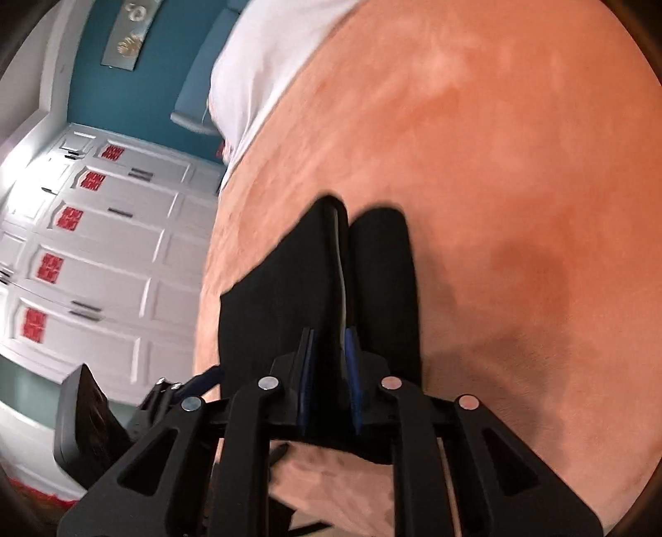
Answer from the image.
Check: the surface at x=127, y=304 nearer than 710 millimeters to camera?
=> no
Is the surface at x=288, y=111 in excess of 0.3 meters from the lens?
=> yes
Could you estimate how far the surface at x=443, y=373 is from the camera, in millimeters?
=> 127 millimeters
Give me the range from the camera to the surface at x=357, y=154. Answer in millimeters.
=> 272 millimeters
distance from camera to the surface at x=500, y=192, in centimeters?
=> 12.6 centimeters
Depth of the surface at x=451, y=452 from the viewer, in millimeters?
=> 54 millimeters
